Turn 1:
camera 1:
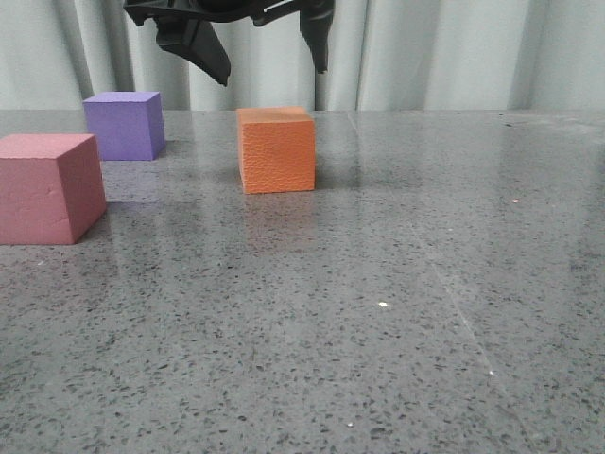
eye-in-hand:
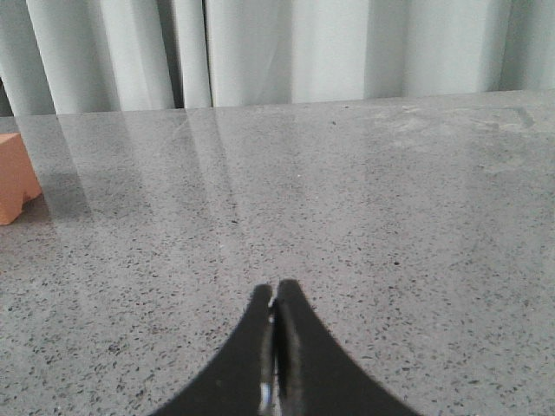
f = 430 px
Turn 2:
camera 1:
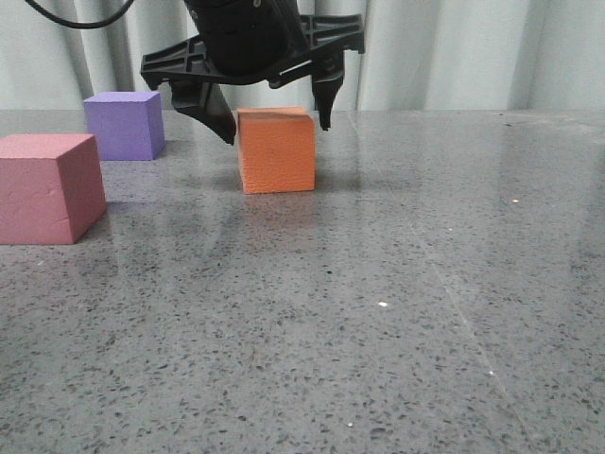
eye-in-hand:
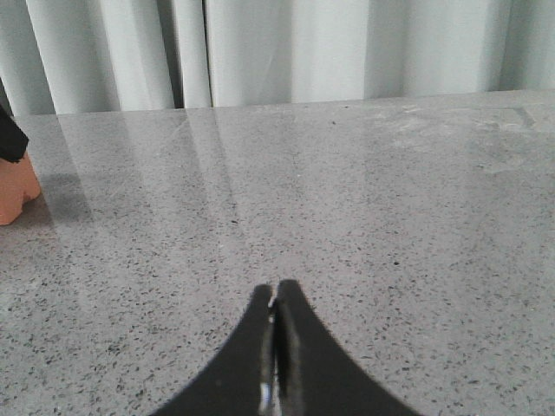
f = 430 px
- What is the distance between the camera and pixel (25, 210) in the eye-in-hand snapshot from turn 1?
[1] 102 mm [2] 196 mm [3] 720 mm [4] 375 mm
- 4
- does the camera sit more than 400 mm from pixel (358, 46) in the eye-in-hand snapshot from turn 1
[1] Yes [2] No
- 1
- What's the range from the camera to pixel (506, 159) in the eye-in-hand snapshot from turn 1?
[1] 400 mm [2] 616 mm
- 1
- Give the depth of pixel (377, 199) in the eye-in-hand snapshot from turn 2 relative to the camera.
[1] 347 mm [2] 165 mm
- 1
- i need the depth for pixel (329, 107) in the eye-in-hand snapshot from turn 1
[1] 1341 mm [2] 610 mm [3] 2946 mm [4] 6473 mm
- 2
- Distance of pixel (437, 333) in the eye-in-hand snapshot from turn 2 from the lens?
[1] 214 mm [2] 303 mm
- 1
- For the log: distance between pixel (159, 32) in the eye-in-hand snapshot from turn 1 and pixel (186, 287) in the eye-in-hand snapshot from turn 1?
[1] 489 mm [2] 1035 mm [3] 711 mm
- 1
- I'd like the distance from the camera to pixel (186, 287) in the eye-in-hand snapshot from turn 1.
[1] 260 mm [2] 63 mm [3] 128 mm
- 1
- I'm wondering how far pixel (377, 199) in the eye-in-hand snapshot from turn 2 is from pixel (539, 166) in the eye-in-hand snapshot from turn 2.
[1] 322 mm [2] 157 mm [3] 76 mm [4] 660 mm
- 2
